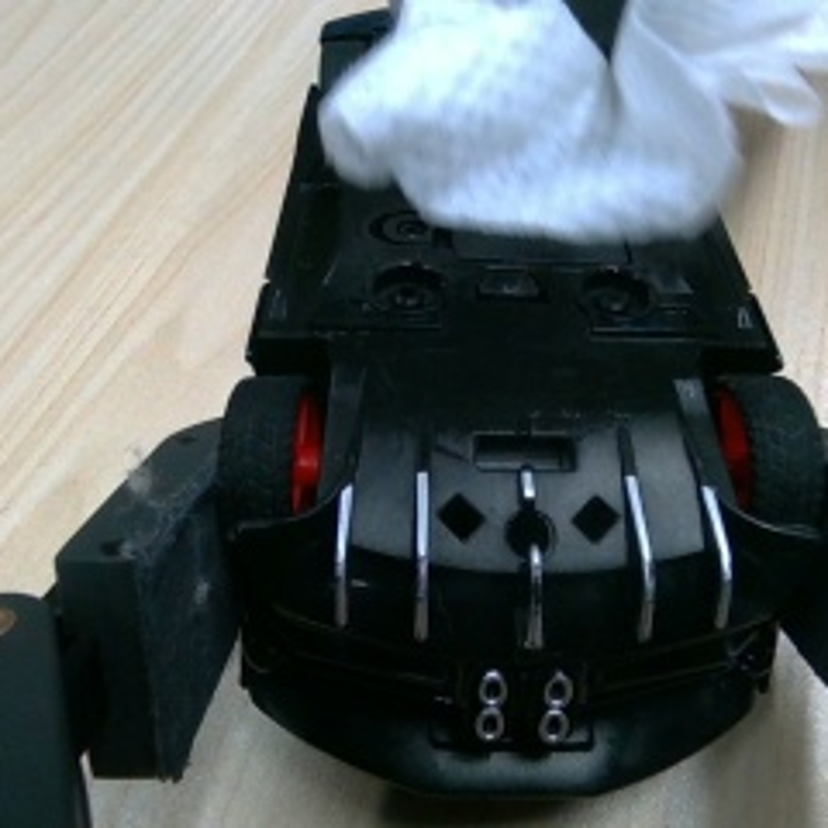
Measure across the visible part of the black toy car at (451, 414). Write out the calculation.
Real size ~ 6.2 cm
Edge pixels: (253, 363), (814, 510)
Apparent size = sqrt((814 - 253)**2 + (510 - 363)**2) = 580 px
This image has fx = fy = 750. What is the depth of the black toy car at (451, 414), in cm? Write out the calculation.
Depth = focal length * real size / apparent size = 750 * 6.2 / 580 = 8.0 cm
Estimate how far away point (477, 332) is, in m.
0.083
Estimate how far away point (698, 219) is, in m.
0.093
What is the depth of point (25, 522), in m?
0.130
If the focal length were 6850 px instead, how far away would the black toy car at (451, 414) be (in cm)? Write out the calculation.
Depth = focal length * real size / apparent size = 6850 * 6.2 / 580 = 73.2 cm
